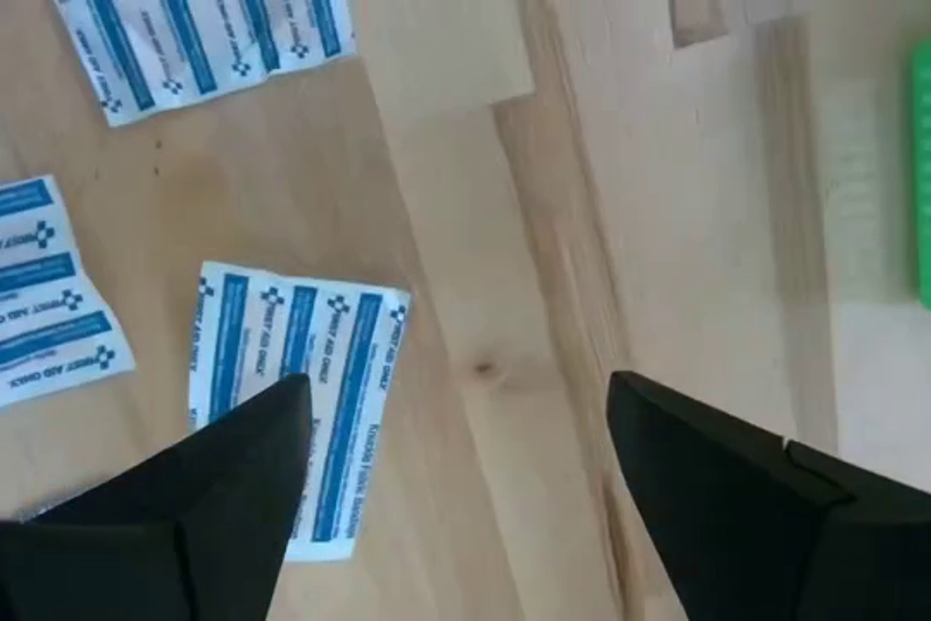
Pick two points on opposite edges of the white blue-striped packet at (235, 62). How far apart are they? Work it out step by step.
True size ≈ 5.7 cm
Edges: (83, 62), (324, 62)
Size in pixels = 324 − 83 = 241 px
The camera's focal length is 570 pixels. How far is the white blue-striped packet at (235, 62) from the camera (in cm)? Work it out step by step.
Distance from the camera = focal length × true size / size in pixels = 570 × 5.7 / 241 = 13.5 cm
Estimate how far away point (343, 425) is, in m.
0.167
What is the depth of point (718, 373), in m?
0.190
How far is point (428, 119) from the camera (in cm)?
15.2
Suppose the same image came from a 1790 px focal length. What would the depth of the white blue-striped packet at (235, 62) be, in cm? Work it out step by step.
Distance from the camera = focal length × true size / size in pixels = 1790 × 5.7 / 241 = 42.3 cm
